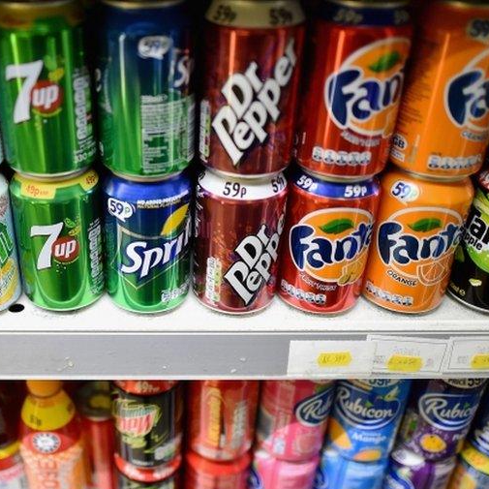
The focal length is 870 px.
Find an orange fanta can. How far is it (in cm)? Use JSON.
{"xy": [415, 240], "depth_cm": 71.6}
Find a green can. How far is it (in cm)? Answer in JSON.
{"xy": [59, 239], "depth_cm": 71.9}
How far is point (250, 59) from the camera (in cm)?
64.1
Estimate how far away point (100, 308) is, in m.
0.770
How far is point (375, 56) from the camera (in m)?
0.639
